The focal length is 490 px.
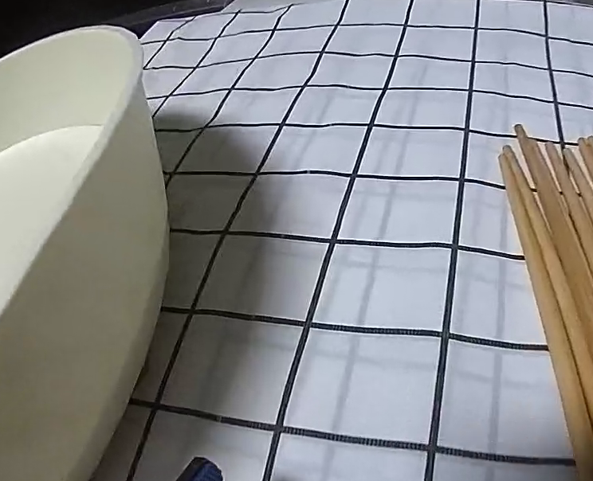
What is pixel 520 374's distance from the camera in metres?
0.136

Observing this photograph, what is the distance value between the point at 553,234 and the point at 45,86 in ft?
0.914

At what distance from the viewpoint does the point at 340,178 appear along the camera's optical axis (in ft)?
0.708

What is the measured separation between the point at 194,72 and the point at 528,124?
8.75 inches

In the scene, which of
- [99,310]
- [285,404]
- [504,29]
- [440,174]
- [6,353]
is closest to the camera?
[6,353]

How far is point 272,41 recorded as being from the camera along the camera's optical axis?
12.96 inches

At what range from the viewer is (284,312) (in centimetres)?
17.2

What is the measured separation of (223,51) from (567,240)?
0.272m

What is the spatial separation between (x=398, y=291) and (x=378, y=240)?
0.086 ft

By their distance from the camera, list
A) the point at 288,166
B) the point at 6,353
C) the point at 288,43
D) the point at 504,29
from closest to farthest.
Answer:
the point at 6,353
the point at 288,166
the point at 504,29
the point at 288,43

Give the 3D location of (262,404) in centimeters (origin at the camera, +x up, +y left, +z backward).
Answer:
(-5.1, 1.2, -15.0)

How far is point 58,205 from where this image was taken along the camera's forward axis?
107mm

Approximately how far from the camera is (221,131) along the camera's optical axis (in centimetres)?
26.4

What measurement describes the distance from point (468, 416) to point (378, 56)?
0.229 metres

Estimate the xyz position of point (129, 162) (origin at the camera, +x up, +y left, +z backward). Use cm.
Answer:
(2.4, 5.1, -14.1)

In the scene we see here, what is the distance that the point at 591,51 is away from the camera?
262mm

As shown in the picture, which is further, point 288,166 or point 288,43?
point 288,43

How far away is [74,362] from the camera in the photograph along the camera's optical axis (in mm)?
117

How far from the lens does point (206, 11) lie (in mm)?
445

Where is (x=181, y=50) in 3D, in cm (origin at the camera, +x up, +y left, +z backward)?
(14.7, 9.5, -35.3)

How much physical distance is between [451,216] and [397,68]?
0.424ft

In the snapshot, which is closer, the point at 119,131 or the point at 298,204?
the point at 119,131

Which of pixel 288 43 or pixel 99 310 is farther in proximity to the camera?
pixel 288 43
